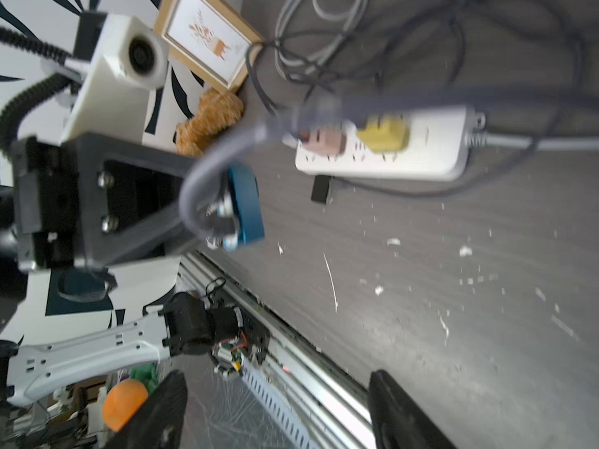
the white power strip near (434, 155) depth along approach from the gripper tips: 22 centimeters.
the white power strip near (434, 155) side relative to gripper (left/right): Right.
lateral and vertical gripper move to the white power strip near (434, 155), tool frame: Right 15 centimeters / up 2 centimeters.
